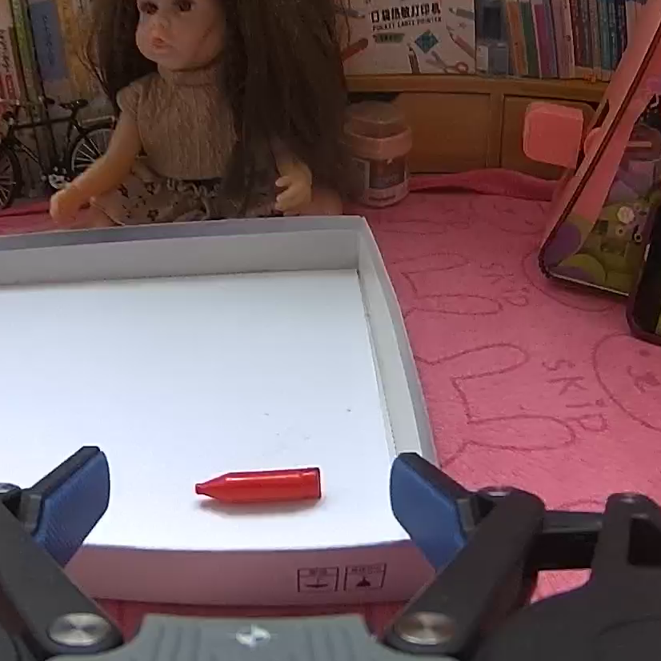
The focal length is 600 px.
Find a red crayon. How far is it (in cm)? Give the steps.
Position in the image: (258, 486)
Opposite edges: (195, 491), (321, 483)
Apparent size = sqrt((321 - 195)**2 + (491 - 483)**2) = 126 px
True size ~ 4.7 cm
Depth = focal length * true size / apparent size = 600 * 4.7 / 126 = 22.4 cm
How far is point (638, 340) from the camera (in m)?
0.282
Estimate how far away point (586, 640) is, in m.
0.049
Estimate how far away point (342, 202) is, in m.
0.405
